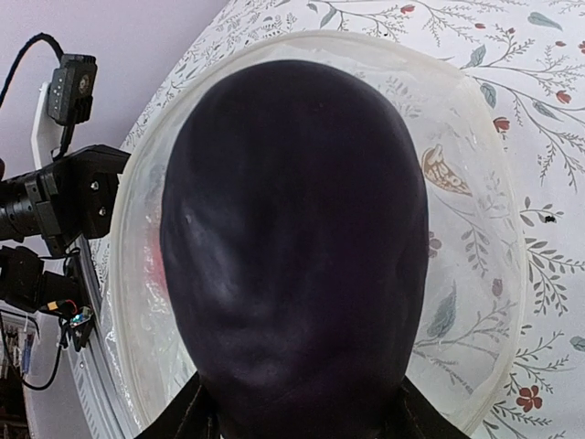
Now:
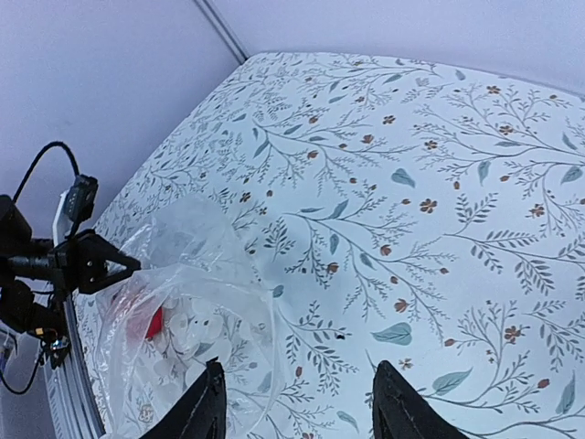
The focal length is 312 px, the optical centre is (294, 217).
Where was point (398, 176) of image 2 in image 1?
[536, 20]
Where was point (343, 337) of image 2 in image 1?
[553, 219]
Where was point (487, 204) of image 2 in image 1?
out of view
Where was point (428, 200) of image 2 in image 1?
[584, 43]
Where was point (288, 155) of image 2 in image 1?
[371, 14]
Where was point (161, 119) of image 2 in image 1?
[177, 34]
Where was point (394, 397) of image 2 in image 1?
on the gripper
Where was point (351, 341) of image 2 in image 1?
[565, 223]
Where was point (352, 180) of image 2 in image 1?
[478, 26]
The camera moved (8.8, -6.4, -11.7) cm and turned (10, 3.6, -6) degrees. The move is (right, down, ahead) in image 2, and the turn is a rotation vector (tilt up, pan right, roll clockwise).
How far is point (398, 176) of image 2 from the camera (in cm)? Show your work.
Match in image 1: (536, 20)
Lens distortion: too large to triangulate
Depth ≈ 31.5 cm
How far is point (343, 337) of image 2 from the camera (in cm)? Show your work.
Match in image 1: (553, 219)
Lens distortion: too large to triangulate
Depth ≈ 25.1 cm
